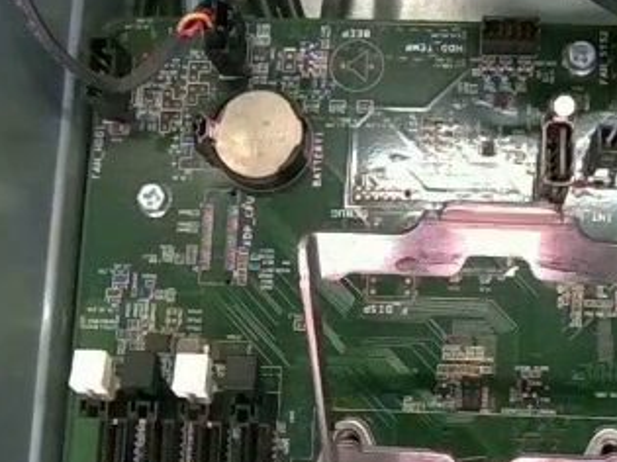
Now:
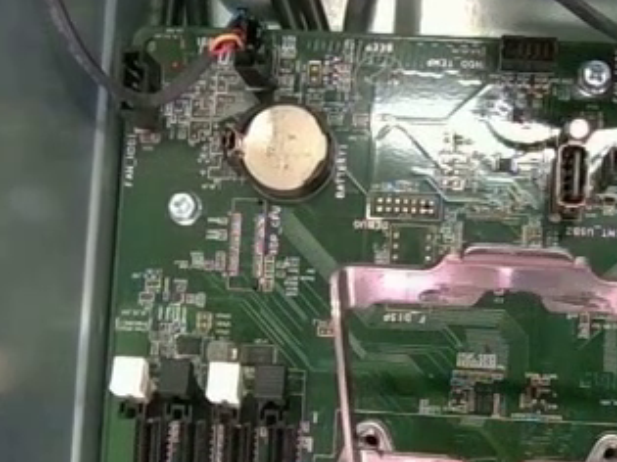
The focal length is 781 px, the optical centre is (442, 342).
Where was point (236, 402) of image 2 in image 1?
[204, 396]
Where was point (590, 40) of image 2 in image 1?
[574, 21]
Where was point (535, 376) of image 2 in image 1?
[526, 369]
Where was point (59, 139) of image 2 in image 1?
[19, 122]
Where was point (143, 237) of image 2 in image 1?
[111, 231]
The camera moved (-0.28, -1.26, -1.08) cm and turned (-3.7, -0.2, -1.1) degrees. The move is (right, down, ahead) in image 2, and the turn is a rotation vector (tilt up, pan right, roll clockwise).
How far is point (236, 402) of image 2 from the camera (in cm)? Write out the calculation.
Match in image 1: (204, 396)
Lens distortion: small
Without the rotation = (204, 396) rotated by (3.7, 0.2, 1.1) degrees = (207, 341)
Shift in y = 341 - 402 = -61 px
Pixels from centre = 341 - 342 = -1 px
Depth = (focal length * move down - pixels from centre * move ahead) / shift = (781 * (-1.26) - (-1) * (-1.08)) / (-61) = (-984.06 - 1.08) / (-61) = -985.14 / (-61) = 16.1 cm
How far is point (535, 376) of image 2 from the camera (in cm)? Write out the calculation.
Match in image 1: (526, 369)
Lens distortion: small
Without the rotation = (526, 369) rotated by (3.7, 0.2, 1.1) degrees = (529, 320)
Shift in y = 320 - 376 = -56 px
Pixels from centre = 320 - 342 = -22 px
Depth = (focal length * move down - pixels from centre * move ahead) / shift = (781 * (-1.26) - (-22) * (-1.08)) / (-56) = (-984.06 - 23.76) / (-56) = -1007.82 / (-56) = 18.0 cm
